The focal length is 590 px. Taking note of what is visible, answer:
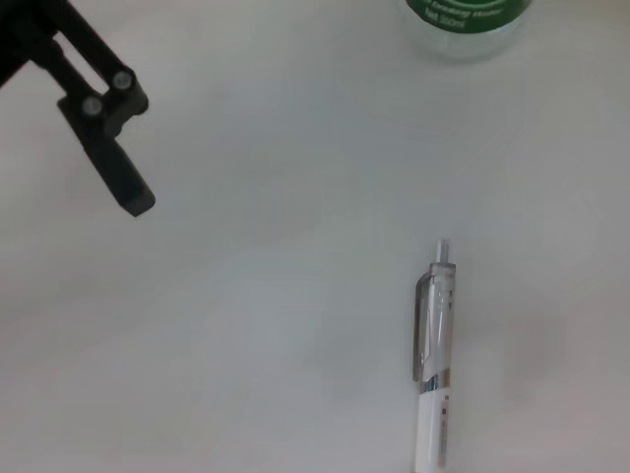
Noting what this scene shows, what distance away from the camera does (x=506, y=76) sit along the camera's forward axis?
0.270 meters

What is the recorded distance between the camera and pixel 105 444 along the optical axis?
9.84 inches

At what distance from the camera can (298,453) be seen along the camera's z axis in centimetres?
24.4

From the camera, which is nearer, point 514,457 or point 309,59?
point 514,457

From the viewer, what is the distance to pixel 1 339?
26.2 cm

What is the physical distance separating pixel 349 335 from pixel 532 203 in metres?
0.097

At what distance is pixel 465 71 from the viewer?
272 mm

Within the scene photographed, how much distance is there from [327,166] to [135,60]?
4.16 inches

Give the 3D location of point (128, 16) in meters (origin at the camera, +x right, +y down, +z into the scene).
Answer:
(-0.093, -0.107, 0.289)

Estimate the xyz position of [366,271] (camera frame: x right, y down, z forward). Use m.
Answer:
(0.019, 0.014, 0.257)

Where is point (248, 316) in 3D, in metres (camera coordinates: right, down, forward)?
(-0.031, 0.034, 0.256)

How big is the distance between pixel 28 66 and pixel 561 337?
271 millimetres

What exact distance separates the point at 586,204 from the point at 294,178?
0.126 meters

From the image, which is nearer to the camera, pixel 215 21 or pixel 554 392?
pixel 554 392

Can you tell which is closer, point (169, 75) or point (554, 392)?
point (554, 392)

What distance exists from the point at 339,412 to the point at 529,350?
82mm

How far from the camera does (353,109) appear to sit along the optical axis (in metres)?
0.272

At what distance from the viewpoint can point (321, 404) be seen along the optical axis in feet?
0.810

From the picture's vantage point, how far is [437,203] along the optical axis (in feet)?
0.855

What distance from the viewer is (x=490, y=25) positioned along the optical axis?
23.8 cm

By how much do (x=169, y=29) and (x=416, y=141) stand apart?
5.10 inches
